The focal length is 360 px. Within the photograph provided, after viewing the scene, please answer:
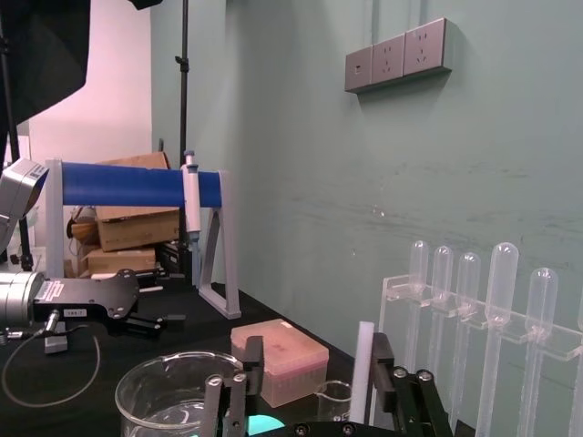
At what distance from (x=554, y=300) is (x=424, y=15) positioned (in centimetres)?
71.2

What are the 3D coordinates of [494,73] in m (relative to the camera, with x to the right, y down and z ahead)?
(0.347, -0.263, 0.619)

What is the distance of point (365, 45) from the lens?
855mm

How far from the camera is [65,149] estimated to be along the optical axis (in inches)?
88.63

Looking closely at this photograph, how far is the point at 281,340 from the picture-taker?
478 mm

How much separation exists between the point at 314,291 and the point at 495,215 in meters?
0.567

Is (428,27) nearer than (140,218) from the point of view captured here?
Yes

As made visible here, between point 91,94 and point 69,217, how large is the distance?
802mm

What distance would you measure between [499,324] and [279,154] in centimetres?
102.1

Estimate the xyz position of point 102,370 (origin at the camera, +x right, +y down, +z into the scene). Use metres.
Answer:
(-0.257, 0.195, 0.474)

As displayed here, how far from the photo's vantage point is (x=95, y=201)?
559 millimetres

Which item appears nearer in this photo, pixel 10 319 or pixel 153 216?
pixel 10 319

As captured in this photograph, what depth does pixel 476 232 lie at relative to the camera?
2.154 feet

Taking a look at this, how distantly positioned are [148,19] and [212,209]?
2.327 metres

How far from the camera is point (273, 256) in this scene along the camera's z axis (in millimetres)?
1241

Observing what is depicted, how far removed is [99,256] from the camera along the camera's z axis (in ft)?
5.425

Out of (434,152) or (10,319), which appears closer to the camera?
(10,319)

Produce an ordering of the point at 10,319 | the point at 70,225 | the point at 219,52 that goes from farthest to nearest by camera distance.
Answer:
the point at 70,225, the point at 219,52, the point at 10,319

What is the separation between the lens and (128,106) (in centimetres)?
240.2

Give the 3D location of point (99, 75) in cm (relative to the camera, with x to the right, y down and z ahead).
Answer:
(-125.8, -96.3, 229.0)

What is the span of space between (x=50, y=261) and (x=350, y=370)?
459 mm

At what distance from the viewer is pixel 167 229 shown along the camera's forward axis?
1865 mm

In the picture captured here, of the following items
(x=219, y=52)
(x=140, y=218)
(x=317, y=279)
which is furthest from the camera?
(x=140, y=218)
